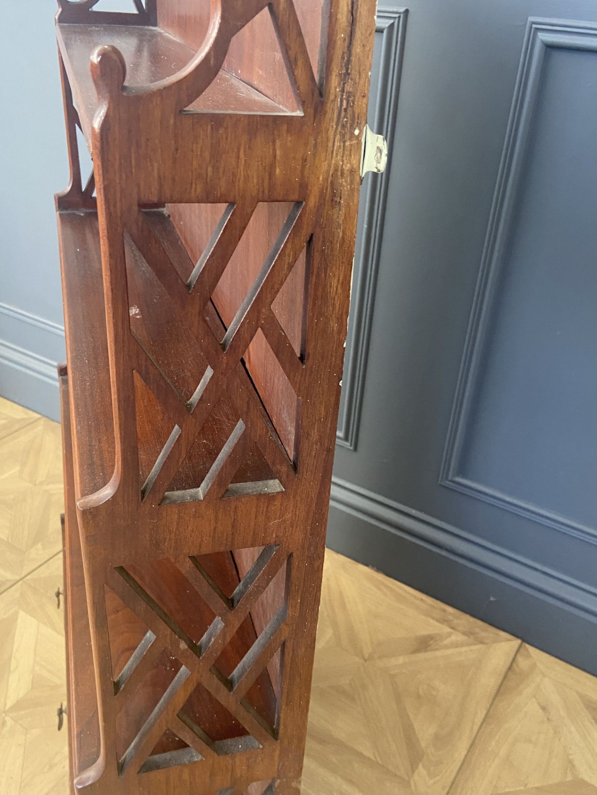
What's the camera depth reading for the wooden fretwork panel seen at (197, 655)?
roughly 728 mm
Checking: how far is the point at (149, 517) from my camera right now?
roughly 673 mm
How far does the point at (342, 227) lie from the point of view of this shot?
roughly 624 mm
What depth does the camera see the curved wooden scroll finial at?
roughly 550 mm
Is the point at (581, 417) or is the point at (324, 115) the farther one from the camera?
the point at (581, 417)
